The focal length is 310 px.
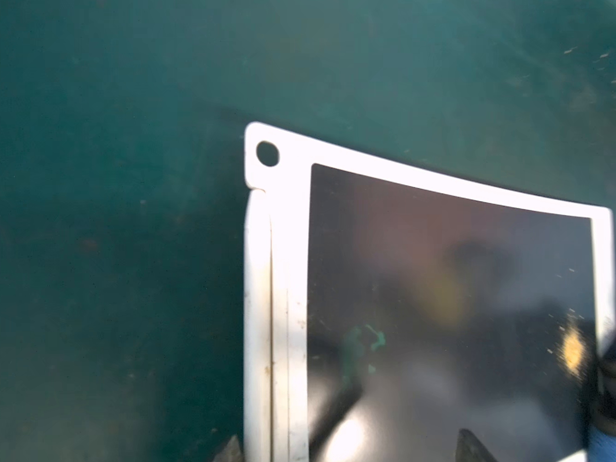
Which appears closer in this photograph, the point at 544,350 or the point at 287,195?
the point at 287,195

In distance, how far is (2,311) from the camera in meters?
0.11

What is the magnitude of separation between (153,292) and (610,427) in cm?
26.1

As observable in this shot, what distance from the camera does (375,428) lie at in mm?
126

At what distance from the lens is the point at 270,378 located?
114mm

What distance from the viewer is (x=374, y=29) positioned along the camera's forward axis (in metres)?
0.15

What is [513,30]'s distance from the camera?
18.3cm

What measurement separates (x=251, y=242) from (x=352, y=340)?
0.06 m

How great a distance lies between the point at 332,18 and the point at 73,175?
11.8 centimetres

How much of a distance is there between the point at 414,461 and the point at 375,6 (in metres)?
0.20

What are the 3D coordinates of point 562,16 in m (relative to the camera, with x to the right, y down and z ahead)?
(0.172, -0.134, 0.200)

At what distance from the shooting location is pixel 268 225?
0.402 feet

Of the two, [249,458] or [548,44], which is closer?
[249,458]

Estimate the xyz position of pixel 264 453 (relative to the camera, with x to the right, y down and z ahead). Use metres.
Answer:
(-0.015, 0.073, 0.104)

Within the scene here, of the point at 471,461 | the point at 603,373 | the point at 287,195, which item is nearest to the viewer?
the point at 471,461

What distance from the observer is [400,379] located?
0.13m

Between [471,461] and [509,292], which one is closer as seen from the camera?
[471,461]

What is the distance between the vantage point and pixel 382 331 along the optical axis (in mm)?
133

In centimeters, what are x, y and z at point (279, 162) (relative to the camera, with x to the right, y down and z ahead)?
(-1.1, -2.5, 13.1)

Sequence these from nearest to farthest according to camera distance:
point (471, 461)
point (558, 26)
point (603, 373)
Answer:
point (471, 461)
point (603, 373)
point (558, 26)

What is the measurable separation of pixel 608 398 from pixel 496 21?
23.3cm

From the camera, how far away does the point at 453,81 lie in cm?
16.5
